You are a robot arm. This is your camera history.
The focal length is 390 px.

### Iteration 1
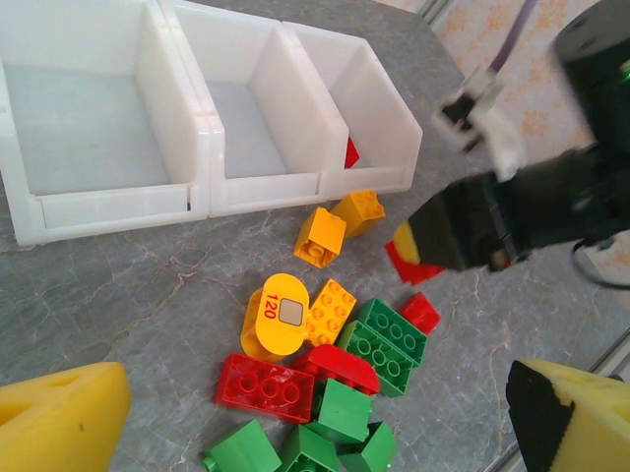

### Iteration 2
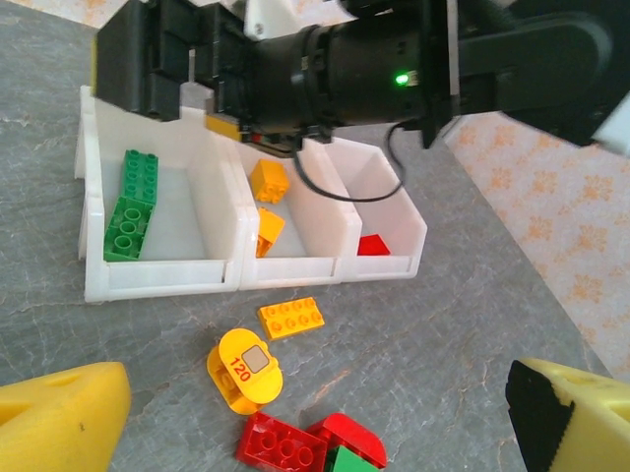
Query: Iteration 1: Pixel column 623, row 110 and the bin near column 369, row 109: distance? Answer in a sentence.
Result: A straight line from pixel column 623, row 110 to the bin near column 369, row 109 would be 28.6 cm long.

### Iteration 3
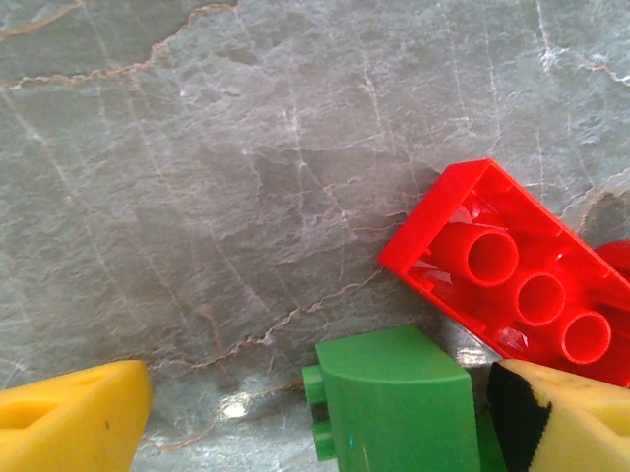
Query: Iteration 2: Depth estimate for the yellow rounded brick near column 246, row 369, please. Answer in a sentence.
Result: The distance between the lens and the yellow rounded brick near column 246, row 369 is 29.9 cm.
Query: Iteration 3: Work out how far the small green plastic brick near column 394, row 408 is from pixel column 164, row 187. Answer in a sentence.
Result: The distance from the small green plastic brick near column 394, row 408 to pixel column 164, row 187 is 7.4 cm.
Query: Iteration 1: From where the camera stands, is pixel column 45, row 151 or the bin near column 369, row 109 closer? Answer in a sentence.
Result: Out of pixel column 45, row 151 and the bin near column 369, row 109, closest to the camera is pixel column 45, row 151.
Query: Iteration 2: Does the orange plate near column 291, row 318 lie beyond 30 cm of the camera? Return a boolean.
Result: true
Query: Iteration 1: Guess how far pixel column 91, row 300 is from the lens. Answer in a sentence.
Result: By my estimate, pixel column 91, row 300 is 25.5 cm from the camera.
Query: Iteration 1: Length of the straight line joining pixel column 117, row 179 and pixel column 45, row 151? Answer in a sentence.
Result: As the crow flies, pixel column 117, row 179 to pixel column 45, row 151 is 5.2 cm.
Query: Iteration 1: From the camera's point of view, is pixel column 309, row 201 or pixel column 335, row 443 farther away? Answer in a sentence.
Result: From the camera's viewpoint, the farther of pixel column 335, row 443 and pixel column 309, row 201 is pixel column 309, row 201.
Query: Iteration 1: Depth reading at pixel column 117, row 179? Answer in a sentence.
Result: Pixel column 117, row 179 sits 30.2 cm from the camera.
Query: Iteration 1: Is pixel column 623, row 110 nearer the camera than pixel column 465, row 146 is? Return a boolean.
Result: true
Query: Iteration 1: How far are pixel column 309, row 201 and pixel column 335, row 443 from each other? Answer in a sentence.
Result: The distance separating pixel column 309, row 201 and pixel column 335, row 443 is roughly 19.9 cm.
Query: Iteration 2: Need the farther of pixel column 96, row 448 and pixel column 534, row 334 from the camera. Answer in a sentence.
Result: Comparing how far pixel column 96, row 448 and pixel column 534, row 334 are from the camera, the farther is pixel column 534, row 334.
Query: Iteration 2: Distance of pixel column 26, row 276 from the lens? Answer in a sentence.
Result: Pixel column 26, row 276 has a depth from the camera of 29.1 cm.
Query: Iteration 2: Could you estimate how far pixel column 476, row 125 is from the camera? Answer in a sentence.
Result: By my estimate, pixel column 476, row 125 is 91.7 cm from the camera.
